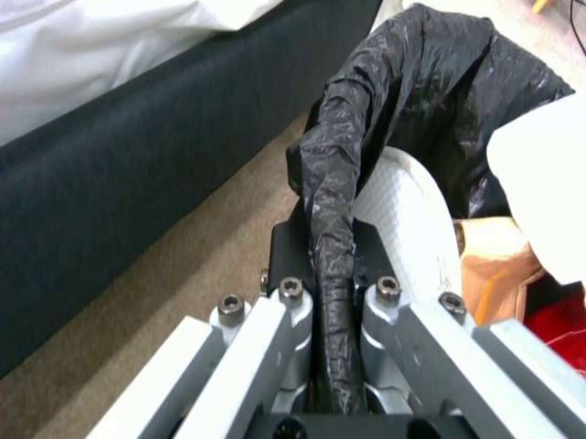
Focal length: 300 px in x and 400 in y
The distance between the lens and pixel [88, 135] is 18 cm.
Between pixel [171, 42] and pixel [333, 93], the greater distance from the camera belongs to pixel [171, 42].
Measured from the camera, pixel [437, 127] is 18 cm away.
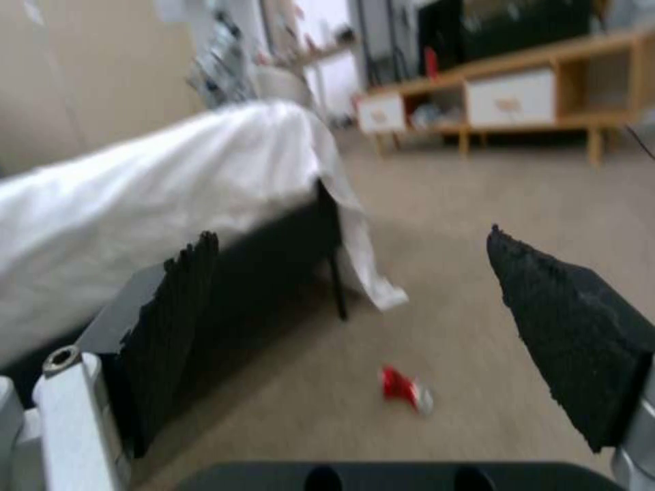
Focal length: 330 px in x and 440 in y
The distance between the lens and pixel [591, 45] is 139 cm.
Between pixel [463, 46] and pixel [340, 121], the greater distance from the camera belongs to pixel [340, 121].
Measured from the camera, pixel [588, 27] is 158 cm away.
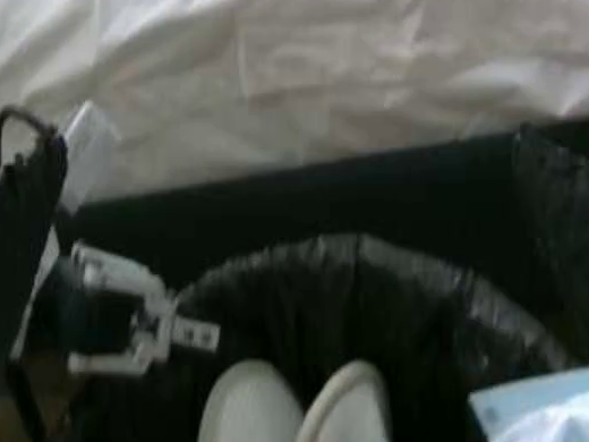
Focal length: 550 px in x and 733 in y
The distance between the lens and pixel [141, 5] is 51 cm.
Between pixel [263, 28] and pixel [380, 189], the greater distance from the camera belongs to pixel [380, 189].
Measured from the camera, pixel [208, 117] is 55 cm away.
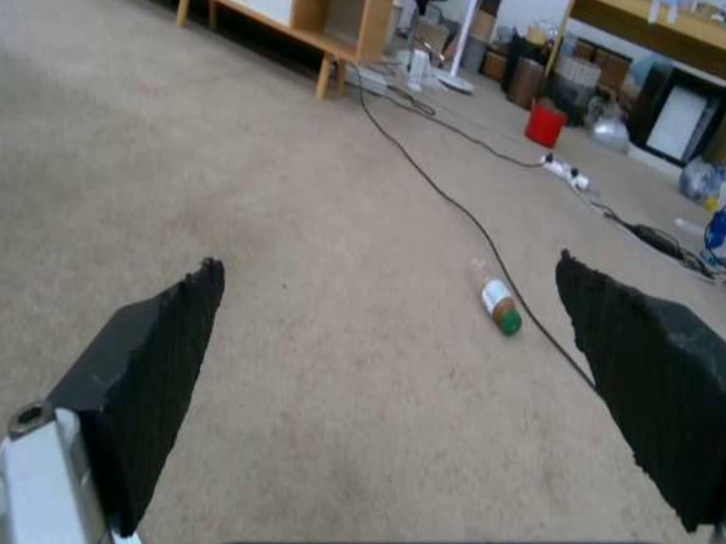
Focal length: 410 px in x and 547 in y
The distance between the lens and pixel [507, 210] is 134 cm.
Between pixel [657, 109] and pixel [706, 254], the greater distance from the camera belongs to pixel [657, 109].
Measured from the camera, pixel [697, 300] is 130 cm away.
